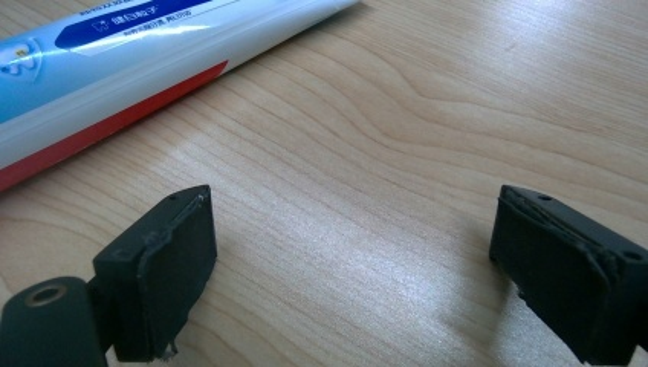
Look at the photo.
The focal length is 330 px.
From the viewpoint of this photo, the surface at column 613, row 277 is 5.3 cm away.
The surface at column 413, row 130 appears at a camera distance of 12.3 cm.
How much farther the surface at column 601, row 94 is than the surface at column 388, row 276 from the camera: 3.2 cm.
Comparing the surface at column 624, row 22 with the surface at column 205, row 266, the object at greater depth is the surface at column 624, row 22.
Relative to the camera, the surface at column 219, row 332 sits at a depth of 9.2 cm.
